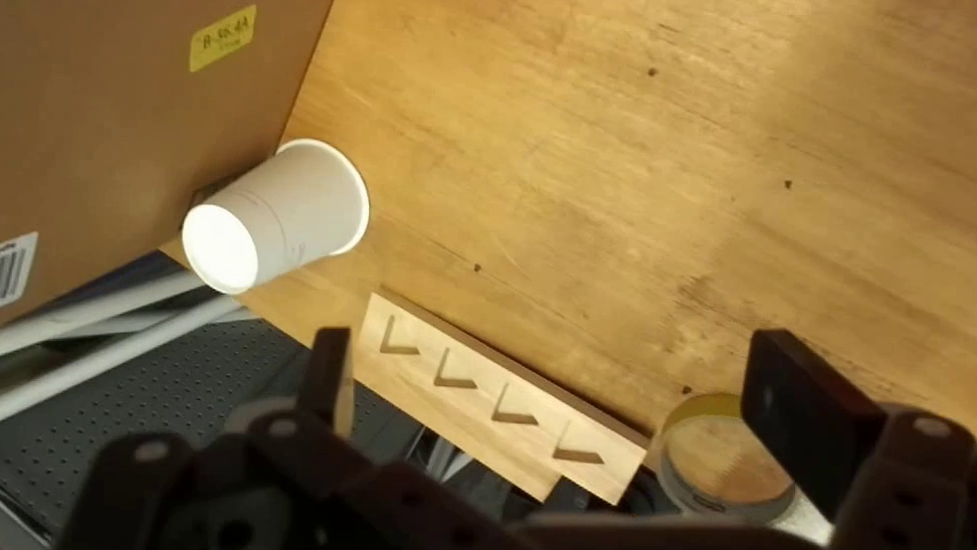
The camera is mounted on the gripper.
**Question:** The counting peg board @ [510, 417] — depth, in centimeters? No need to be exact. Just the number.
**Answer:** 52

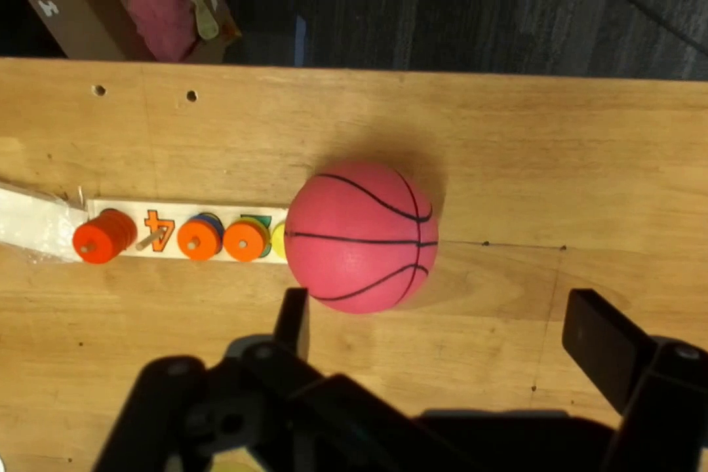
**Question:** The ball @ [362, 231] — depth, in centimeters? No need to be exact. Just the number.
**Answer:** 32

